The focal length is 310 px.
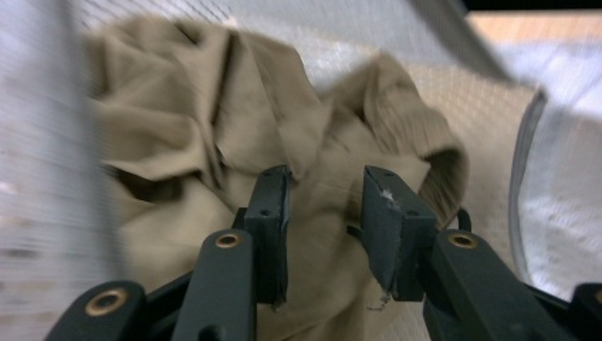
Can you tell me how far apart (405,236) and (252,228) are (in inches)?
1.44

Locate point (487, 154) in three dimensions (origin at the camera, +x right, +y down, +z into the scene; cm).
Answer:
(13.6, -1.2, 22.4)

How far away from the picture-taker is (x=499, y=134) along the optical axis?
23.3cm

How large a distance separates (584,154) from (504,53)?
0.13m

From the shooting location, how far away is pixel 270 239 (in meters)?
0.07

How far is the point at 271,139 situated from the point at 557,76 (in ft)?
0.91

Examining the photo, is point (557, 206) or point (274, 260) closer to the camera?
point (274, 260)

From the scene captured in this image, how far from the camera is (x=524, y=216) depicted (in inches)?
7.36

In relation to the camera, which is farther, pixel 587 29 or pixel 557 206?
pixel 587 29

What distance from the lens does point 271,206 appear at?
75 mm

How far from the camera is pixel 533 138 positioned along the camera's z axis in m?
0.22

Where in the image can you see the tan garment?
(213, 107)

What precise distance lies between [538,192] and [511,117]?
74 mm

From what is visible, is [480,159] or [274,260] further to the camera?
[480,159]

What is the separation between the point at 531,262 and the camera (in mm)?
169

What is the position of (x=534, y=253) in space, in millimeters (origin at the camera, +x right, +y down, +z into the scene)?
(131, 46, 172)

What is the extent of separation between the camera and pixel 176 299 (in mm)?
61

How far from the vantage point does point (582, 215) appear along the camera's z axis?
0.18 meters
